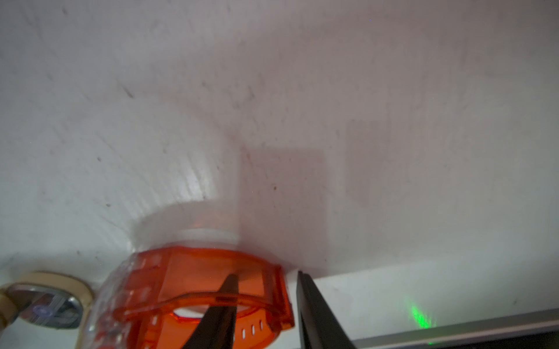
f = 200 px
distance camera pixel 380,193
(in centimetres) Pixel 380,193 sits about 8.1 centimetres away.
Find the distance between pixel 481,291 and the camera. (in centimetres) The camera is 11.0 centimetres from pixel 481,291.
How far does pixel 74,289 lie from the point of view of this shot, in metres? 0.095 metres.
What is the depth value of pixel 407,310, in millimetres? The camera is 117 millimetres from pixel 407,310.
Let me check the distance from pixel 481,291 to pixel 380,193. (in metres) About 0.096 metres, straight-line.
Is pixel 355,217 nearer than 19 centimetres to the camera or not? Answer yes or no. yes
